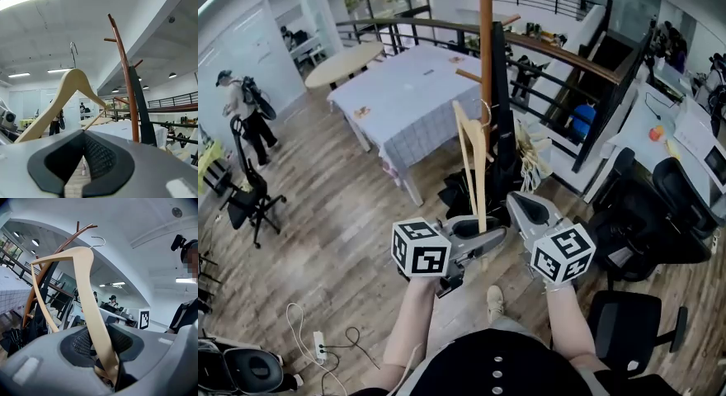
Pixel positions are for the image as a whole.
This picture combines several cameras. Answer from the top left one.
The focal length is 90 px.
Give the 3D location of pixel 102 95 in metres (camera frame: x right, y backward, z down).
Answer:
(0.244, -6.579, -0.235)

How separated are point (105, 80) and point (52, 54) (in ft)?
8.817

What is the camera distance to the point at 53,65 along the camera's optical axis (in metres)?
4.093

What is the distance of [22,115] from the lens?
373.7 cm

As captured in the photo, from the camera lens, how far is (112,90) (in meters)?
6.339

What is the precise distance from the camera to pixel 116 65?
2290mm

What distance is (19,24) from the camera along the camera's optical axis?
1415 millimetres

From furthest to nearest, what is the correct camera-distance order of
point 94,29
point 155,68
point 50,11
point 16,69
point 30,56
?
point 155,68 → point 16,69 → point 30,56 → point 94,29 → point 50,11

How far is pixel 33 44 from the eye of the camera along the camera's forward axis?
2.413 meters

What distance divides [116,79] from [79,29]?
4.025 m

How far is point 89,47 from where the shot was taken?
3.314 m

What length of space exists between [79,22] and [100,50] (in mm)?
1628

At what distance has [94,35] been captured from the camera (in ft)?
8.762

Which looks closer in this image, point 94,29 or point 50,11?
point 50,11

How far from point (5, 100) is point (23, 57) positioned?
2843mm

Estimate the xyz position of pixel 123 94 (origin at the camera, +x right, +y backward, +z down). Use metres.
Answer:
(1.891, -6.710, -0.314)

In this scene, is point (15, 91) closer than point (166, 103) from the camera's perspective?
Yes
